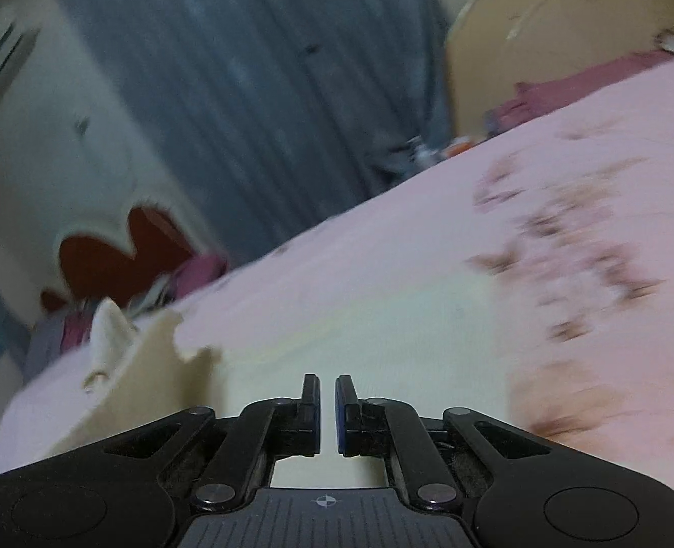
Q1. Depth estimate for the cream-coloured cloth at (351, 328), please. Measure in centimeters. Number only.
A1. 31.9

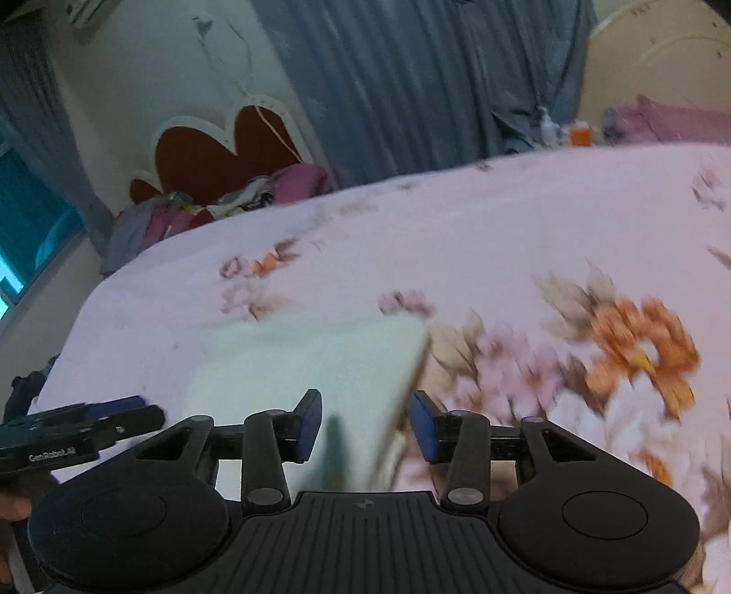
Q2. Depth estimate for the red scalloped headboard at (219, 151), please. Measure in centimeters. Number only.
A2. 153.8

